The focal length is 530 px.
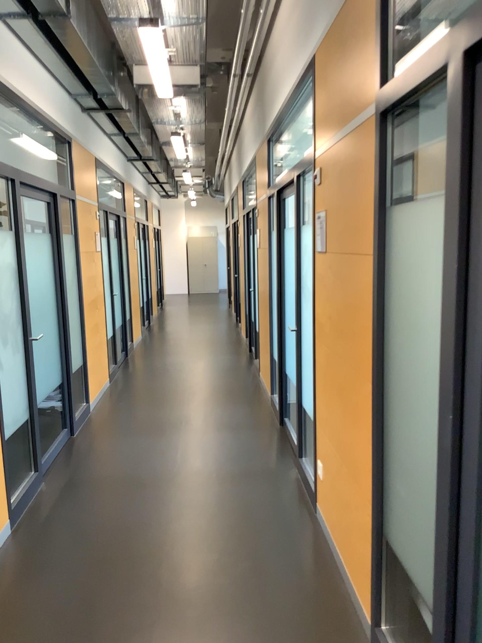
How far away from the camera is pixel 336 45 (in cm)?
237

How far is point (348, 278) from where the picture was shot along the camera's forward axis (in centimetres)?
233

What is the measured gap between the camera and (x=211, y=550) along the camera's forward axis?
9.32 feet

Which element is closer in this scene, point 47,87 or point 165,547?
point 165,547

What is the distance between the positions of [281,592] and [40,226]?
2934mm

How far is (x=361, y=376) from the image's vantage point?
2164 millimetres

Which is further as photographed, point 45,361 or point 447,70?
point 45,361

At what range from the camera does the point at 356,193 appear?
84.7 inches

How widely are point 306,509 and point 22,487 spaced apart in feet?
5.61

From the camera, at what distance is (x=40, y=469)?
3682 millimetres

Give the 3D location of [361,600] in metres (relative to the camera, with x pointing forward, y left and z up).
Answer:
(2.27, -0.52, -1.22)

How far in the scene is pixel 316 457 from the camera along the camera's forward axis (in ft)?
9.83

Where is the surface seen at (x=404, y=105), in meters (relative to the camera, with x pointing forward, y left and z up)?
(1.85, -0.57, 0.73)

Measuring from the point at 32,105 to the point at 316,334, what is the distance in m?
2.60

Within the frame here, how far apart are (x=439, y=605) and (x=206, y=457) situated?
9.06ft

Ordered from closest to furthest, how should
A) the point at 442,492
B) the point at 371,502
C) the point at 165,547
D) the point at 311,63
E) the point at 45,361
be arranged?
the point at 442,492 → the point at 371,502 → the point at 165,547 → the point at 311,63 → the point at 45,361

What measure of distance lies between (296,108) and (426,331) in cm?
275

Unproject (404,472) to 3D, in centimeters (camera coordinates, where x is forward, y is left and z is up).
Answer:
(177, -55, -52)

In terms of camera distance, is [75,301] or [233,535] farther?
[75,301]

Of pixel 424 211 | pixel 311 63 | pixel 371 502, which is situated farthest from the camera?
pixel 311 63

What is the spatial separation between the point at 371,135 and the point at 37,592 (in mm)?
2493

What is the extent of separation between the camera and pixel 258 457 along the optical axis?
4082 mm

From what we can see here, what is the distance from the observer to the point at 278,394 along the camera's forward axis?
489 cm
